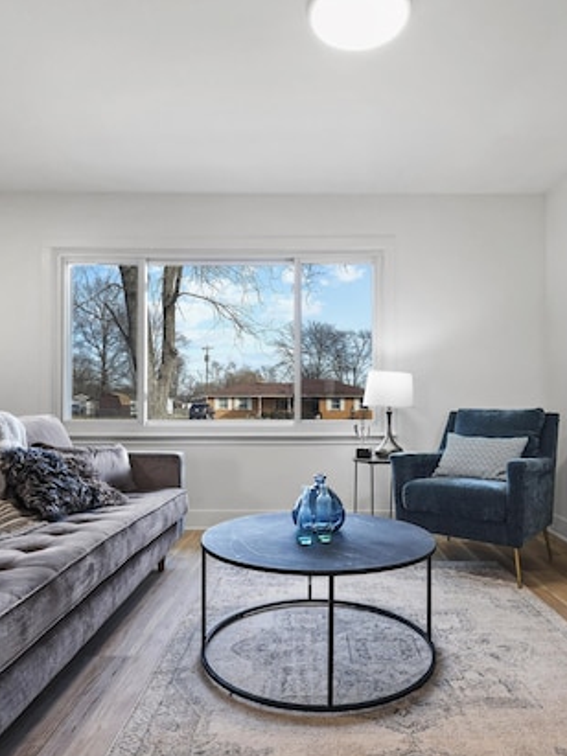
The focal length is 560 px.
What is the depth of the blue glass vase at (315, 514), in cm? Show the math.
Edges: (319, 474), (319, 542)
True size ≈ 24.5 cm
Apparent size = 542 - 474 = 68 px
Depth = focal length * true size / apparent size = 560 * 24.5 / 68 = 201.8 cm
